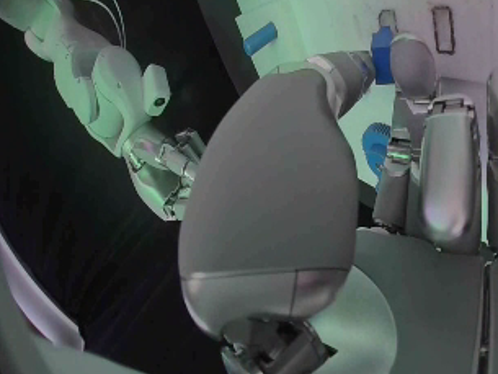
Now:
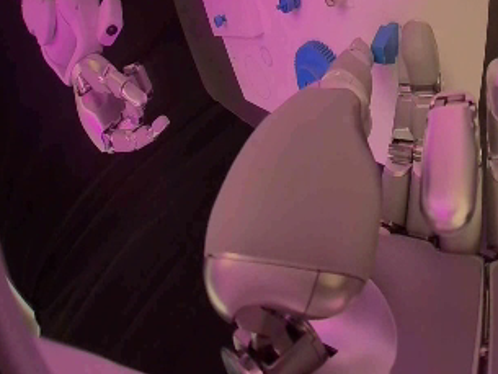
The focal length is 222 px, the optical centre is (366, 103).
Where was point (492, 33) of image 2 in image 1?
out of view
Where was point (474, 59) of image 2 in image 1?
out of view
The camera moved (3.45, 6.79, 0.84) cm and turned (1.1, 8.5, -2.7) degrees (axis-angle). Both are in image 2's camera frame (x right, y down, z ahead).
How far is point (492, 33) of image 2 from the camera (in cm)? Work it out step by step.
Match in image 1: out of view, so can't triangulate
Estimated depth ≈ 11.9 cm
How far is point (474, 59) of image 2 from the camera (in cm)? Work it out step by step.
Match in image 1: out of view, so can't triangulate
Estimated depth ≈ 13.1 cm
